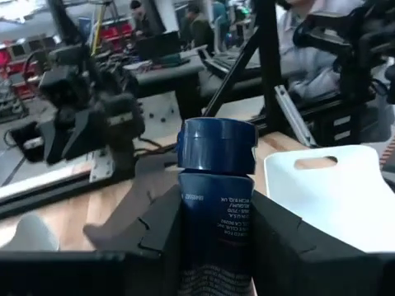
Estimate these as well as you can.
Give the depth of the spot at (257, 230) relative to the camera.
I'd estimate 85 mm.

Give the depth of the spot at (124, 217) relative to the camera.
I'd estimate 392 mm.

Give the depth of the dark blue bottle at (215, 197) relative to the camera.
I'd estimate 86 mm.

